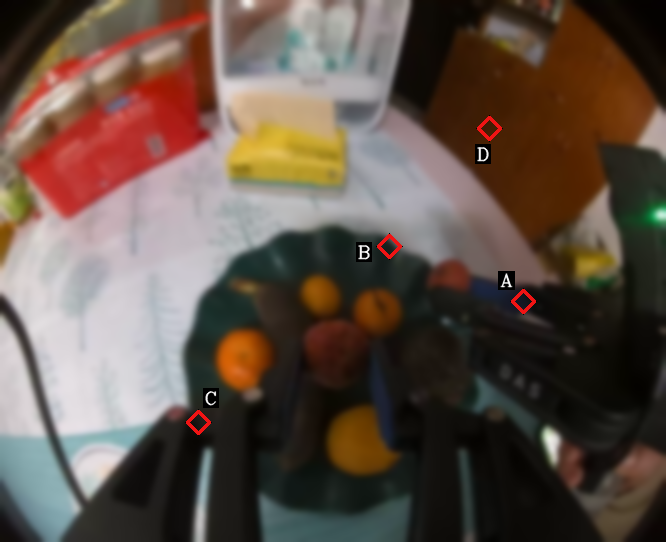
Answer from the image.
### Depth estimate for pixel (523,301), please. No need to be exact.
approx. 127 mm

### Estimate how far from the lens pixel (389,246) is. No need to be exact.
approx. 233 mm

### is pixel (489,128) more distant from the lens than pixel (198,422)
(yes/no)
yes

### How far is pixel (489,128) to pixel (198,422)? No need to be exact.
approx. 1904 mm

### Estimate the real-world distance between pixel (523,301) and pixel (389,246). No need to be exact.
approx. 133 mm

